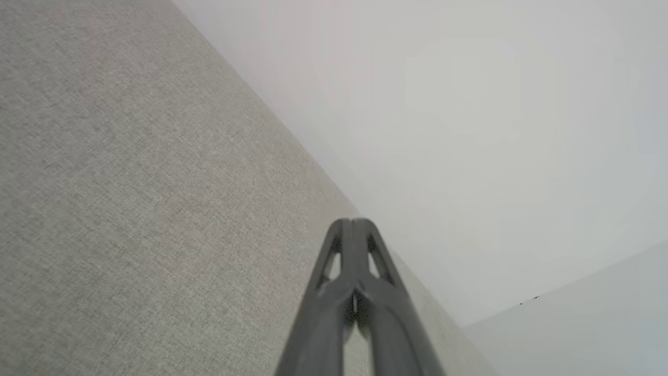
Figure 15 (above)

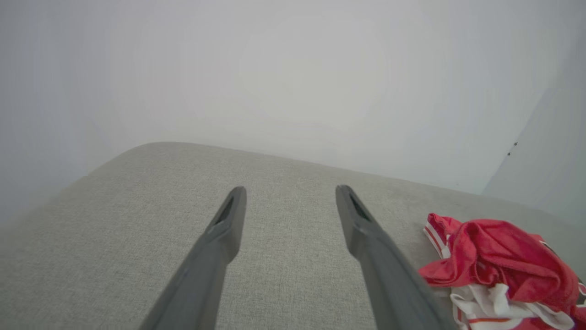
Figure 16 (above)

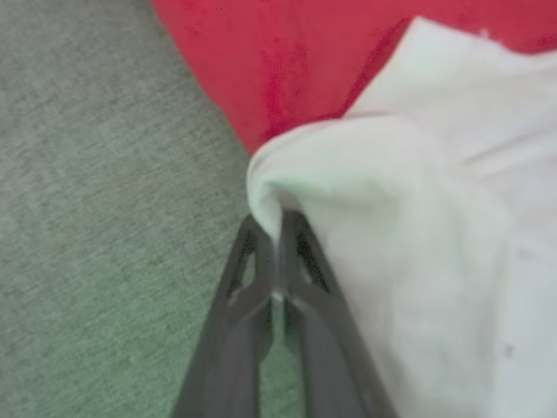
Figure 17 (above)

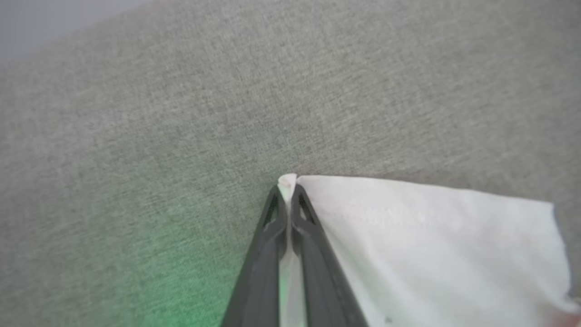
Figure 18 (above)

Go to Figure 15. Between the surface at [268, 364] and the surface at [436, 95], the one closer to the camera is the surface at [268, 364].
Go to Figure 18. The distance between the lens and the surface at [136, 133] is 9.2 cm.
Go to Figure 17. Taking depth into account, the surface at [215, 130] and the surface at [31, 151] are 4.9 cm apart.
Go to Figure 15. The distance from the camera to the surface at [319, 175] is 45.5 cm.
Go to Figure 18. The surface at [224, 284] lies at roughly 9.2 cm from the camera.
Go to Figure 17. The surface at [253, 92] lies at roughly 10.4 cm from the camera.
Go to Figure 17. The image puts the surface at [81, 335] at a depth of 11.2 cm.
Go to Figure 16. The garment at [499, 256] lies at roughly 22.2 cm from the camera.
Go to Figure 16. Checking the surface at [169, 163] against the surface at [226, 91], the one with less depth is the surface at [169, 163].
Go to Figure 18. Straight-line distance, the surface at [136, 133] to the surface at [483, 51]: 16.2 cm.
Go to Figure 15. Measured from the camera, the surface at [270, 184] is 34.0 cm away.
